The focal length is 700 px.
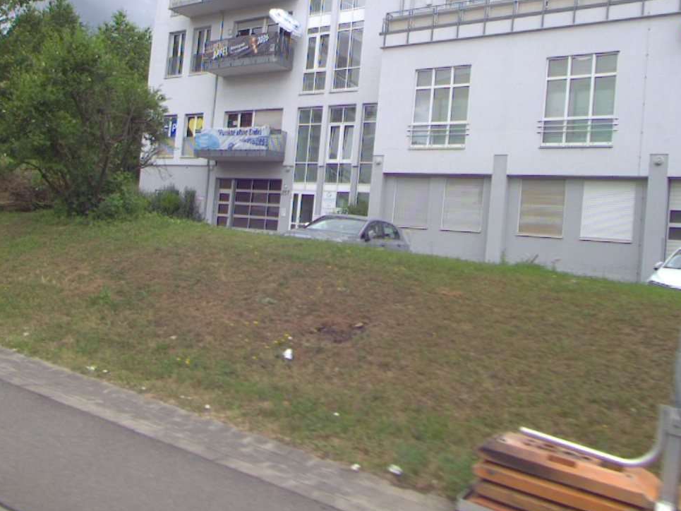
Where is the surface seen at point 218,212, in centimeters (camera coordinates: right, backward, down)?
(-630, -3542, -212)

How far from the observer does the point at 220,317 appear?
6658 millimetres

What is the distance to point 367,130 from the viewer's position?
106ft

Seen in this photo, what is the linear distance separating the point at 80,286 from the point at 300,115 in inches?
1011

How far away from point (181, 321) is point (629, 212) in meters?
19.3

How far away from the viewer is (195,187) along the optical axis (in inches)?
1420

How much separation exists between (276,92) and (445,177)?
10798mm

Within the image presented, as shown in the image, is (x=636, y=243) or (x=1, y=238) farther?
(x=636, y=243)

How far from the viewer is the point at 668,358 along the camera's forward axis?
5725mm

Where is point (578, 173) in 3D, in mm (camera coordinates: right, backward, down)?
(7724, -23212, -2616)

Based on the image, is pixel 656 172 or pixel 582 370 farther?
pixel 656 172

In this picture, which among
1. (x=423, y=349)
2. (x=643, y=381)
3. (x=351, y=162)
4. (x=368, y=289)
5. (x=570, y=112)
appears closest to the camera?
(x=643, y=381)

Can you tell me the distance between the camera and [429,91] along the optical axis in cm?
2670

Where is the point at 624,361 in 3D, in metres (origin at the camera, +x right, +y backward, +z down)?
(2.21, -5.68, 0.80)

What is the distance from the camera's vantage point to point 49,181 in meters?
10.1

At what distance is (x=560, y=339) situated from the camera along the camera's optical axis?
6.07 m

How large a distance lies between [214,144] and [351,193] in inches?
297

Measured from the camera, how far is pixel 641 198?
2240cm

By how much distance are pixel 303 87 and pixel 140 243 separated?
24.9 m

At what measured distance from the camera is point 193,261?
313 inches

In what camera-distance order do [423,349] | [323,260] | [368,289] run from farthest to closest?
[323,260], [368,289], [423,349]

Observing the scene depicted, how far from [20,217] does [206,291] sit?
4.99 metres

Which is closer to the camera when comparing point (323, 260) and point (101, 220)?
point (323, 260)
